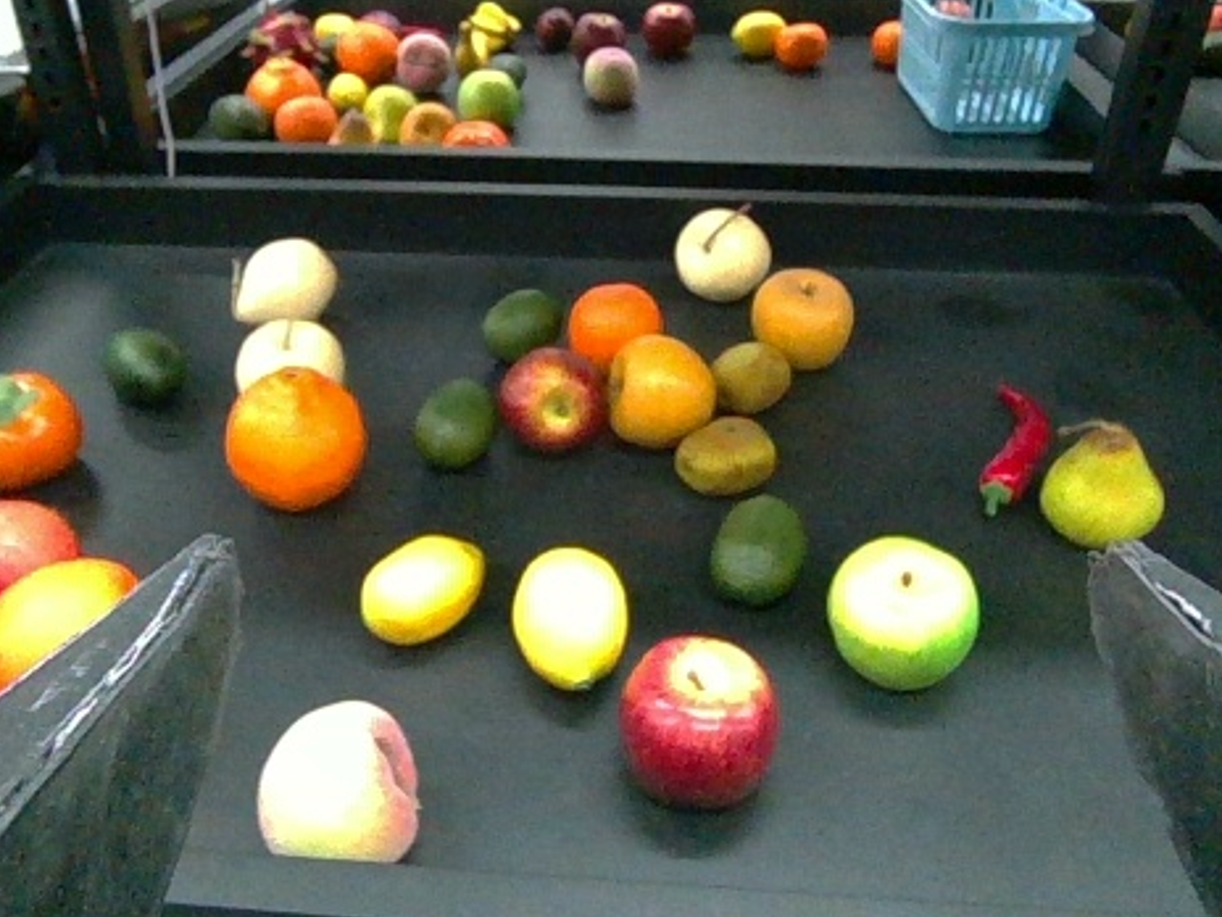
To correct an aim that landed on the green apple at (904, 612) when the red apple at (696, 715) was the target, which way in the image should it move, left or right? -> left
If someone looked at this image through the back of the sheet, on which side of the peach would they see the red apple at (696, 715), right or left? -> left
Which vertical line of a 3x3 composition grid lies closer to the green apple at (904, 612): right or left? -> right
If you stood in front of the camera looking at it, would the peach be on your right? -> yes
